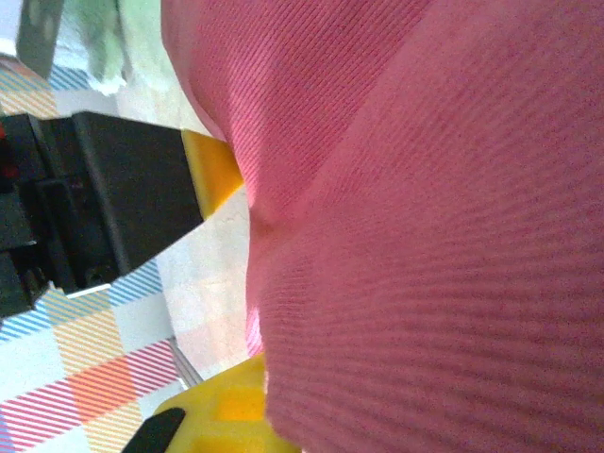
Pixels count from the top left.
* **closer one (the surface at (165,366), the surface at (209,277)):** the surface at (209,277)
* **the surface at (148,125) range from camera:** 13.1 centimetres
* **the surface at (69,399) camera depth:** 58.7 centimetres
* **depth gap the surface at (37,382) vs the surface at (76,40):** 18.2 centimetres
